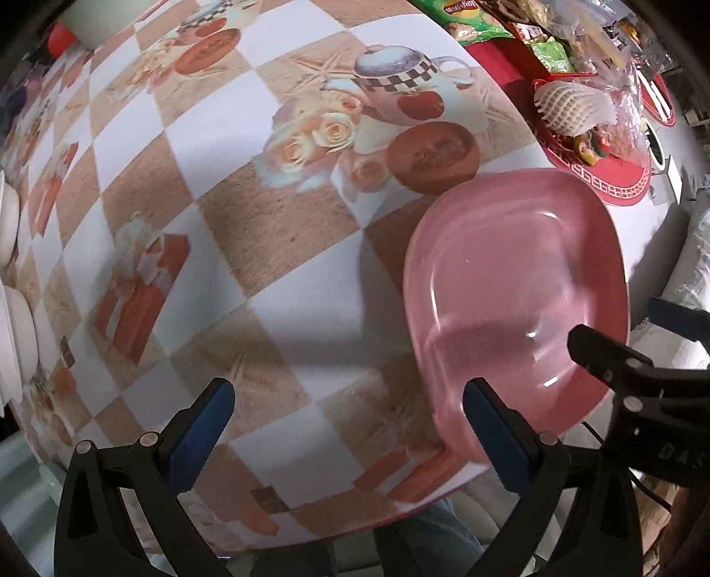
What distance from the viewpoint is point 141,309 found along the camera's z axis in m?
0.14

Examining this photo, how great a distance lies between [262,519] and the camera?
16.1cm

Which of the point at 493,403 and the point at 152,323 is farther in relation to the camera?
the point at 152,323

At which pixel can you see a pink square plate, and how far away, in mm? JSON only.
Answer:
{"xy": [515, 293], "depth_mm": 138}

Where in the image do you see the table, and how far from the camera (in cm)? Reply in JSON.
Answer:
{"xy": [275, 249], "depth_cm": 13.9}

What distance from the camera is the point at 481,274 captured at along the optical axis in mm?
136

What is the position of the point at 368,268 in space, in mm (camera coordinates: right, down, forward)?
(9, -16, 140)

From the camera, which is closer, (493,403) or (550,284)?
(493,403)

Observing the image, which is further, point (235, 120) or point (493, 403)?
point (235, 120)

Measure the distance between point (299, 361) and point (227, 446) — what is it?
0.09 meters

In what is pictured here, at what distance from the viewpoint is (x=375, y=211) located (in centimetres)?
13.6

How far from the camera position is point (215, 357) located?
14.7 centimetres

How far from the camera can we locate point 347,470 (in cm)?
15.3

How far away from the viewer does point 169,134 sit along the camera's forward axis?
0.423 ft

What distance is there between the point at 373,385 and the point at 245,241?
107mm

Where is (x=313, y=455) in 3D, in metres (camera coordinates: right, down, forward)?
(-0.024, 0.099, 0.152)

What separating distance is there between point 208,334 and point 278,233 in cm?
7.3

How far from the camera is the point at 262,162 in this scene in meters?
0.13
